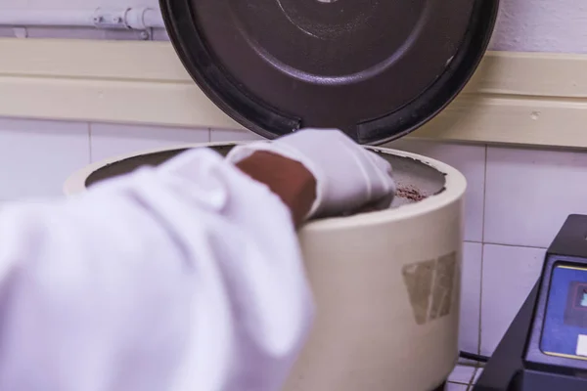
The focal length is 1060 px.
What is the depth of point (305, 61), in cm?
109.3
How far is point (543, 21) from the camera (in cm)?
109.1
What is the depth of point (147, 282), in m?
0.69
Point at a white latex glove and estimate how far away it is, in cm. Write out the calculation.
Location: (333, 168)
Edges: (237, 147), (393, 194)
Size in pixels = √((393 − 237)² + (194 − 147)²) = 163 px
True size ≈ 13.0 cm
Distance = focal length × true size ÷ size in pixels = 1060 × 13.0 ÷ 163 = 84.5 cm
